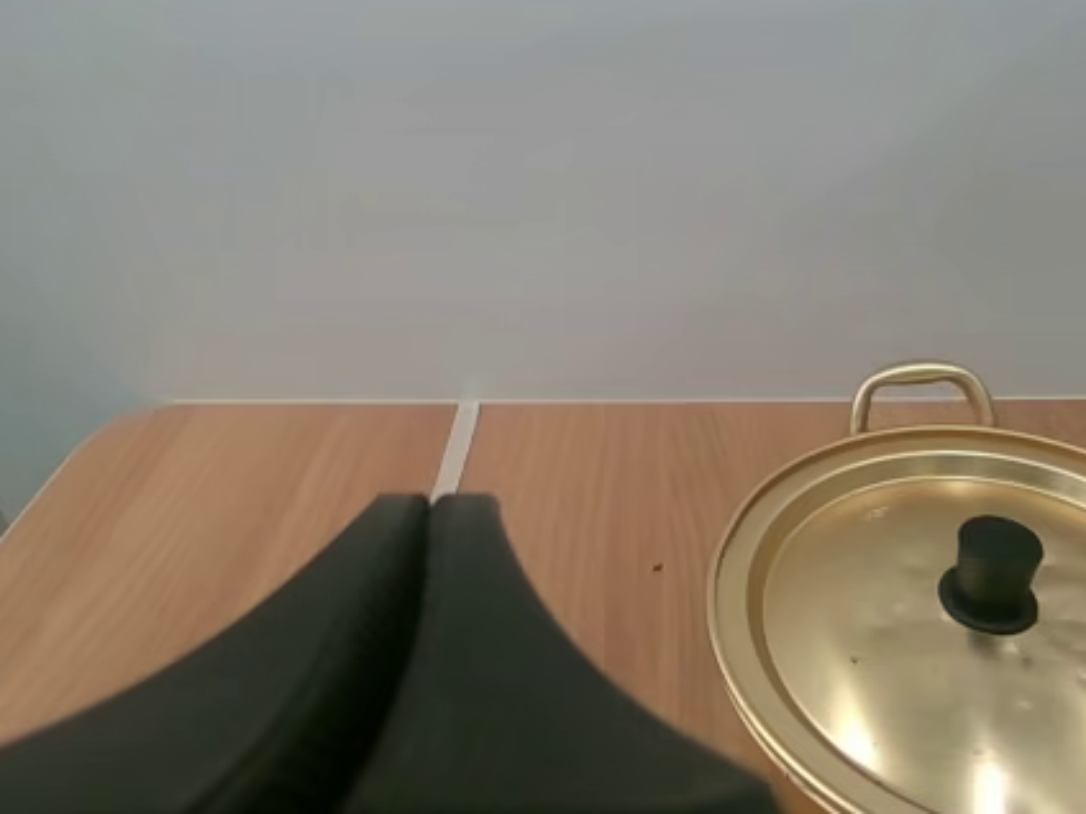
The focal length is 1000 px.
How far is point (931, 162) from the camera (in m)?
0.436
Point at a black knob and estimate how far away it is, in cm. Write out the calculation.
Position in the image: (995, 574)
Endpoints: (986, 630), (995, 516)
Apparent span = √((995 − 986)² + (630 − 516)²) = 114 px
Real span ≈ 3.3 cm
Depth = focal length × real span / apparent span = 1000 × 3.3 / 114 = 28.9 cm
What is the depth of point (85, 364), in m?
0.571
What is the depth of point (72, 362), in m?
0.571
